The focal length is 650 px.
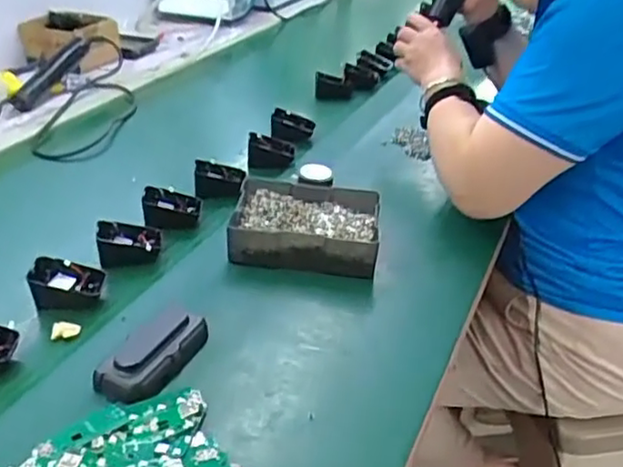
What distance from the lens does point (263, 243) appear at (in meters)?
0.67

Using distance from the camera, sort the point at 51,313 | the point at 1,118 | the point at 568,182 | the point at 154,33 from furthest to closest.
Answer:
the point at 154,33, the point at 1,118, the point at 568,182, the point at 51,313

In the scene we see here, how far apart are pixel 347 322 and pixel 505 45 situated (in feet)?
2.08

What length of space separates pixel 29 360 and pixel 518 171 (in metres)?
0.55

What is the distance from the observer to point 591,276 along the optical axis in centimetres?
76.5

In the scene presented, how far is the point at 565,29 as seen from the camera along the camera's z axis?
67.5cm

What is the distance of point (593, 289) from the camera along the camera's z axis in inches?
30.33

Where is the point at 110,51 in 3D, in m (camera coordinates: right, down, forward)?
(-0.381, -0.345, 1.216)

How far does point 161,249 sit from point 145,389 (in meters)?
0.22

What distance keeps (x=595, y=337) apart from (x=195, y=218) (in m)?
0.50

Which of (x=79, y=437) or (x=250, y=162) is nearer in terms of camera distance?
(x=79, y=437)

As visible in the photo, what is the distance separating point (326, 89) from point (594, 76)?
536mm

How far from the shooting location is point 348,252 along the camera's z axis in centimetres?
66.9

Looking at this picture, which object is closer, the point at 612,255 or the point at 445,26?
the point at 612,255

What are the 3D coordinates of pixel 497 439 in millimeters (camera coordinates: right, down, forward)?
(385, 424, 1341)

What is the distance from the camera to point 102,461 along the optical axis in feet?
1.50

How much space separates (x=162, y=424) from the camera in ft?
1.59

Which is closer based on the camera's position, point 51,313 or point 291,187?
point 51,313

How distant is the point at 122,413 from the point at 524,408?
55.4cm

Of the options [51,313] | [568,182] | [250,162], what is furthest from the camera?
[250,162]

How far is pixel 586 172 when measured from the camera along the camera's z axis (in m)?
0.71

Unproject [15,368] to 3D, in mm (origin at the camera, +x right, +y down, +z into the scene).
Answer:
(-256, 116, 555)

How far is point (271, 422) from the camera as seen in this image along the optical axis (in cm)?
51.3
